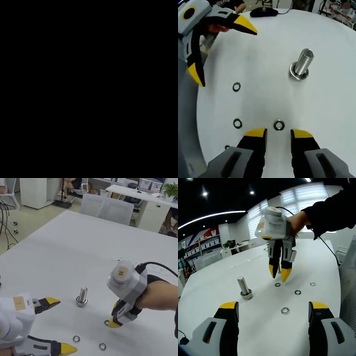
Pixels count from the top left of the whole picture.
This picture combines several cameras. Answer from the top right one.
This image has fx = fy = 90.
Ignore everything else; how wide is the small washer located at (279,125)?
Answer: 1.9 centimeters
